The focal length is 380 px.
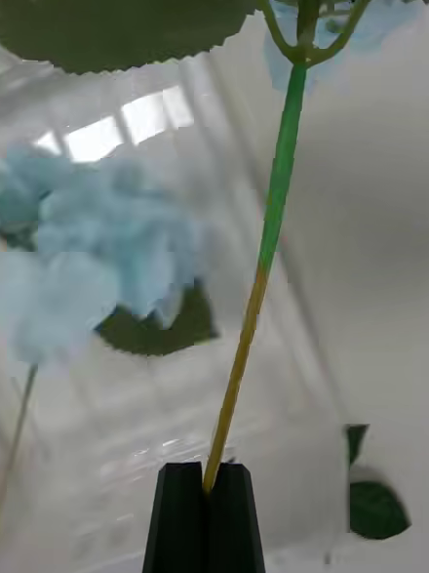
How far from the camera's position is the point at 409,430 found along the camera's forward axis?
315mm

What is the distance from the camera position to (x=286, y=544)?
12.76 inches

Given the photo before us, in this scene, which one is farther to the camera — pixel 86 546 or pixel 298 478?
pixel 298 478

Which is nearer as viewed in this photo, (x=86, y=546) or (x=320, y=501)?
(x=86, y=546)

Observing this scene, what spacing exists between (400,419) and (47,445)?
0.289 m

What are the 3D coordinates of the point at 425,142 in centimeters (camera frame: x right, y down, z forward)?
(16.2, -11.1, 29.4)

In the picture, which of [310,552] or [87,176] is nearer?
[87,176]

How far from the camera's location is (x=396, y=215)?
0.981 ft

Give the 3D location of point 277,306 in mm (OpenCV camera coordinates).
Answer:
(50, 16, 306)

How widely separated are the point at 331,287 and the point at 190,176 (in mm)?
141

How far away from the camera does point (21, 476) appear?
29.6 centimetres

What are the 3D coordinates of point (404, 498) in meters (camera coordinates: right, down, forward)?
(0.158, 0.177, 0.320)

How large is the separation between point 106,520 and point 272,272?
23.0cm

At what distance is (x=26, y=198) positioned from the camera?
0.960ft

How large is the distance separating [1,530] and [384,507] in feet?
0.962

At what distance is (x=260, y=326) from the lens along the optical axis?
0.308 meters

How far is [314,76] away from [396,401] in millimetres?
265

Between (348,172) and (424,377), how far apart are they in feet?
0.576

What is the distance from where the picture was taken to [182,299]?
0.979ft

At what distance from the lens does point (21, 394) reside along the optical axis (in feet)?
1.004

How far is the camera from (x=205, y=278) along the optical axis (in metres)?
0.304
